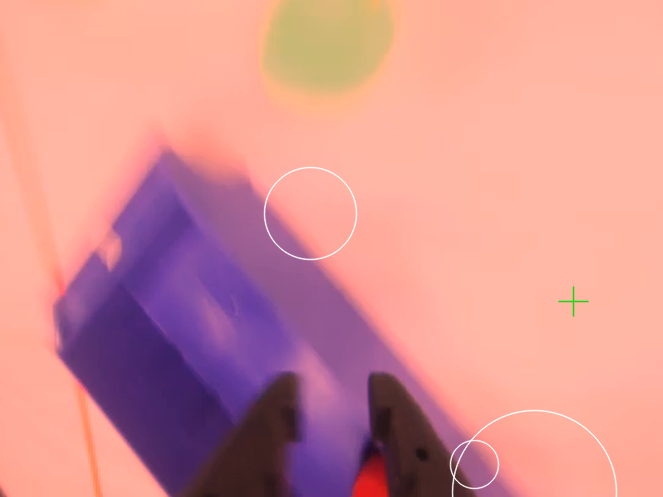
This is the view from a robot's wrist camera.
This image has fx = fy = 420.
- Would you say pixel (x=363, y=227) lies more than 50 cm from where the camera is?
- Nope.
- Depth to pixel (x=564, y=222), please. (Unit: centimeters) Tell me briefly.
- Roughly 19.3 cm.
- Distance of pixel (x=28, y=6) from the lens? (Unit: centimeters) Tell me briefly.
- 27.4 cm.
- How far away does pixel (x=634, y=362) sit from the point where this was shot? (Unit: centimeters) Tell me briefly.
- Maybe 18.7 cm.
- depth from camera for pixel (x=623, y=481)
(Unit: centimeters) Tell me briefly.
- Roughly 18.8 cm from the viewpoint.
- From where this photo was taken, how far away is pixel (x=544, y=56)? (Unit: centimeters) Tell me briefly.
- 19.4 cm from the camera.
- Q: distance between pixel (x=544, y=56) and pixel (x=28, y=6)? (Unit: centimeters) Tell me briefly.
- roughly 31.8 cm
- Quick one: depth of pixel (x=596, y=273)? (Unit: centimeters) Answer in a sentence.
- I'd say 19.0 cm.
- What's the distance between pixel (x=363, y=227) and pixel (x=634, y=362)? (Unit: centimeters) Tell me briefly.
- About 12.6 cm, straight-line.
